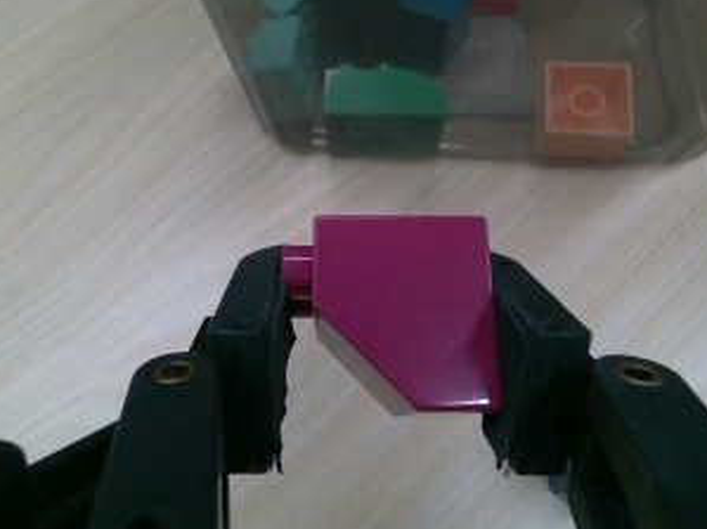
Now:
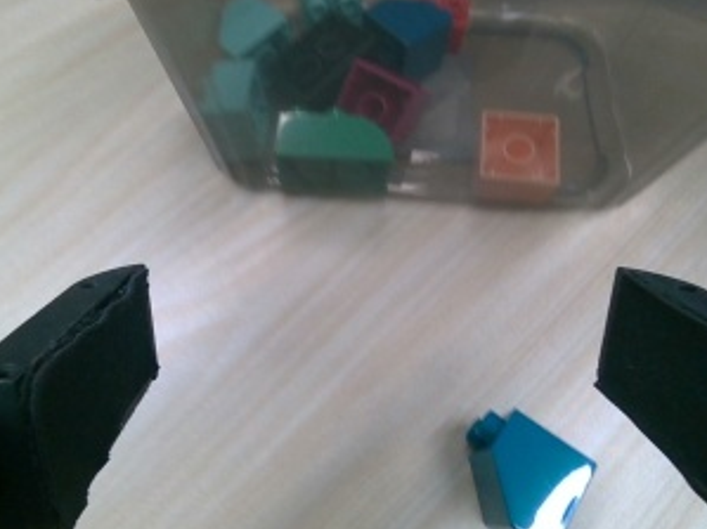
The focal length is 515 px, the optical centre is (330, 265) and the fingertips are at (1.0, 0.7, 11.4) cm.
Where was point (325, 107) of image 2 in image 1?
[373, 62]
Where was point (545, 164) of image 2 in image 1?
[616, 115]
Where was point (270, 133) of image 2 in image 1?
[317, 92]
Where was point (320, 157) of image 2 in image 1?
[370, 114]
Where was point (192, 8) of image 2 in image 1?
out of view
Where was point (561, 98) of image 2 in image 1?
[624, 47]
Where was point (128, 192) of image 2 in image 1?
[174, 159]
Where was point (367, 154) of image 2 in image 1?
[419, 110]
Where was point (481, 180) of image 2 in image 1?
[546, 134]
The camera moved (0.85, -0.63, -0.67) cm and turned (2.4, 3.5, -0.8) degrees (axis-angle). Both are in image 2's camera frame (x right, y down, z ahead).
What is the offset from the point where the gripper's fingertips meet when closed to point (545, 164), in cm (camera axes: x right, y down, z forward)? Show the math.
In image 1: (616, 115)
Lens distortion: small
Without the rotation = (616, 115) rotated by (-2.4, -3.5, 0.8) degrees = (575, 146)
Disparity in x = 575 − 545 = 30 px
Pixels from centre = 575 − 330 = 245 px
Depth = (focal length × move right − pixels from centre × move ahead) / disparity = (515 × 0.85 − 245 × (-0.67)) / 30 = (437.75 − (-164.15)) / 30 = 601.9 / 30 = 20.1 cm
Right of the camera = (x − centre x) × depth / focal length = (545 − 330) × 20.1 / 515 = 8.4 cm
Down from the camera = (y − centre y) × depth / focal length = (164 − 265) × 20.1 / 515 = -3.9 cm
Offset = (right, down, depth) − fingertips = (8.4, -3.9, 20.1) − (1.0, 0.7, 11.4) = (7.4, -4.6, 8.7) cm
Between the fingers? no
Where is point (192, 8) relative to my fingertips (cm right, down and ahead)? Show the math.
In image 1: out of view, so can't triangulate
Depth ≈ 14.2 cm
Right of the camera = (x − centre x) × depth / focal length = (192 − 330) × 14.2 / 515 = -3.8 cm
Down from the camera = (y − centre y) × depth / focal length = (8 − 265) × 14.2 / 515 = -7.1 cm
Offset = (right, down, depth) − fingertips = (-3.8, -7.1, 14.2) − (1.0, 0.7, 11.4) = (-4.8, -7.8, 2.8) cm
Between the fingers? no
